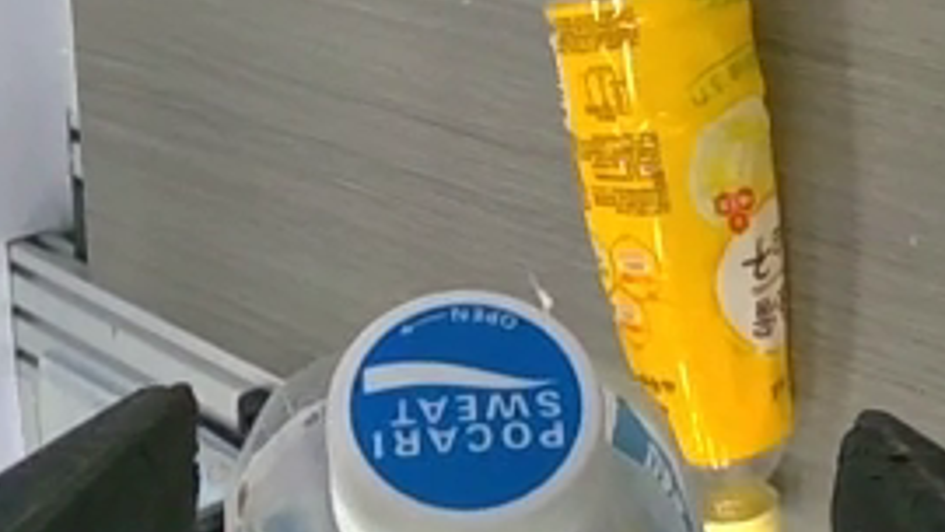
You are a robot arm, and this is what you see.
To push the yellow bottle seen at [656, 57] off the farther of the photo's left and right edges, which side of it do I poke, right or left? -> right
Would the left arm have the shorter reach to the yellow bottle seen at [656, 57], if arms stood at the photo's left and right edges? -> no
